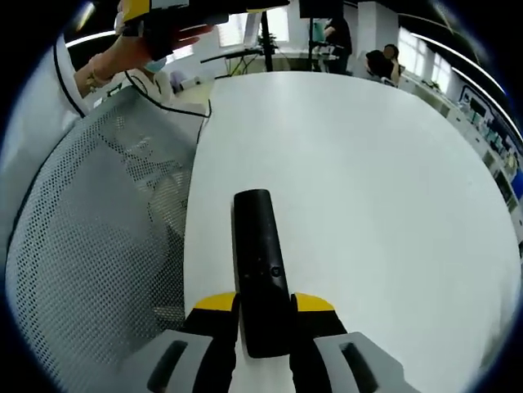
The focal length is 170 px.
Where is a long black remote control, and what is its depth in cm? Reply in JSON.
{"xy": [264, 292], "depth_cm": 11.4}
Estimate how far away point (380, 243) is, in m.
0.144
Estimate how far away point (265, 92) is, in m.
0.379
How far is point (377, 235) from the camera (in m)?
0.150
